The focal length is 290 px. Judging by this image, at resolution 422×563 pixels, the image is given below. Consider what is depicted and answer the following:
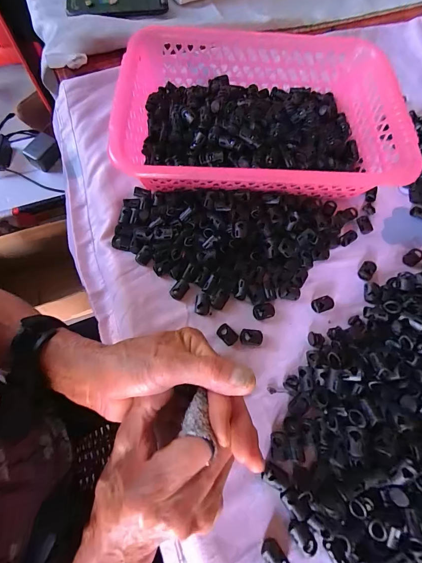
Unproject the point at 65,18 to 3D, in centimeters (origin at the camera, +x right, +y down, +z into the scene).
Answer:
(-21.3, -38.6, 37.0)

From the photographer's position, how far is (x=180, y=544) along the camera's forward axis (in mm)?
258

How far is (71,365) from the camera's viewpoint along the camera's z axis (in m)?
0.23

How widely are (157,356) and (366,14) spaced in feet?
2.16

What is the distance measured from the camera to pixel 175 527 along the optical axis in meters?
0.18

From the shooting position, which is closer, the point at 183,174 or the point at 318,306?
the point at 183,174

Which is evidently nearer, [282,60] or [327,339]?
[327,339]

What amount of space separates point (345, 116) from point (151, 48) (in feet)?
0.85

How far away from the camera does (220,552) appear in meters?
0.25

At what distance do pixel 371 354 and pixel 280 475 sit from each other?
0.13 metres

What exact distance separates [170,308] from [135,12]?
18.56 inches

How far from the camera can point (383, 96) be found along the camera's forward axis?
330mm

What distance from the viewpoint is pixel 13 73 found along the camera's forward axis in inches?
37.47

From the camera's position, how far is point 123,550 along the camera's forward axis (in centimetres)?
22.2

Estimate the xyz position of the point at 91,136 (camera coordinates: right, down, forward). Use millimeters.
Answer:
(-154, -187, 348)

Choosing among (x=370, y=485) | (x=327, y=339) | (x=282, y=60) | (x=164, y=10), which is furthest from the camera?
(x=164, y=10)

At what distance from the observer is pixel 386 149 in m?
0.32

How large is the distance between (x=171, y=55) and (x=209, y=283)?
0.30 m

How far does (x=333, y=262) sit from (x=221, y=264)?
0.12 m

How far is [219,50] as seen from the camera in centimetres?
33.7

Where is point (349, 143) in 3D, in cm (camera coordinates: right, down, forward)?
(16.8, -17.1, 34.9)

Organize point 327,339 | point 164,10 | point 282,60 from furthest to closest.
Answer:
point 164,10
point 282,60
point 327,339

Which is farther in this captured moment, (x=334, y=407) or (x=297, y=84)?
(x=297, y=84)
